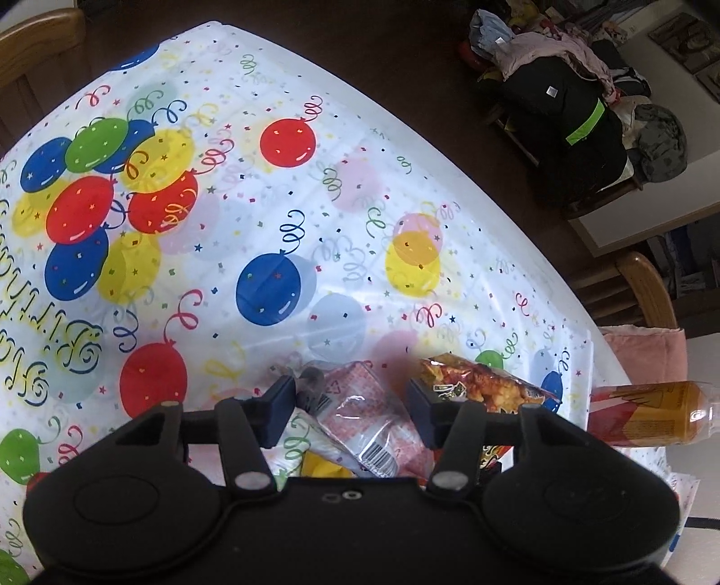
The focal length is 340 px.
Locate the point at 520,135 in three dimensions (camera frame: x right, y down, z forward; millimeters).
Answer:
(843, -858, 1378)

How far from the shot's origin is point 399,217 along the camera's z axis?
246 mm

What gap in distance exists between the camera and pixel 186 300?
0.574 feet

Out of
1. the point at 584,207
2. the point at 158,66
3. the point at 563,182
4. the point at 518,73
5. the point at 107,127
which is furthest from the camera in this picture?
the point at 584,207

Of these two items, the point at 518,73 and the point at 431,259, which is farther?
the point at 518,73

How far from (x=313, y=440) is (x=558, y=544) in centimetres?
16.7

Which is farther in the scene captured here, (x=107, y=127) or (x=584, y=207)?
(x=584, y=207)

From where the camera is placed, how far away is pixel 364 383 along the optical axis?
0.452 feet

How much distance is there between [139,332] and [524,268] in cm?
32.2

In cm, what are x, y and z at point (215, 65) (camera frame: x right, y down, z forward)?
(-11.4, -19.9, 20.7)

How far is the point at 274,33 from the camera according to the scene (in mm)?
1118

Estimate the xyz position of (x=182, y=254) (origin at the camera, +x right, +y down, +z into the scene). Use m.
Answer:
(-0.101, -0.030, 0.178)

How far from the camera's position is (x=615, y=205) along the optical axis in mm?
1408

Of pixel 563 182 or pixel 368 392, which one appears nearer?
pixel 368 392

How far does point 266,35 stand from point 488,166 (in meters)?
1.213

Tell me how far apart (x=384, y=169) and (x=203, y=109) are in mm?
149

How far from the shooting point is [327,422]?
0.128 metres

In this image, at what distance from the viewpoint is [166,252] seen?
0.174 metres

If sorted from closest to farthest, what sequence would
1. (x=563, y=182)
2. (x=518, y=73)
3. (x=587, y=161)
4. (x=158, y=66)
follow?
(x=158, y=66) < (x=518, y=73) < (x=587, y=161) < (x=563, y=182)

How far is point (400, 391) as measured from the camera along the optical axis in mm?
216

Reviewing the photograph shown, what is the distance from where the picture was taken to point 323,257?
21.4cm

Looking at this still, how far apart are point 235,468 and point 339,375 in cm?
7.8

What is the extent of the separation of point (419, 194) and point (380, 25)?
6.268 feet
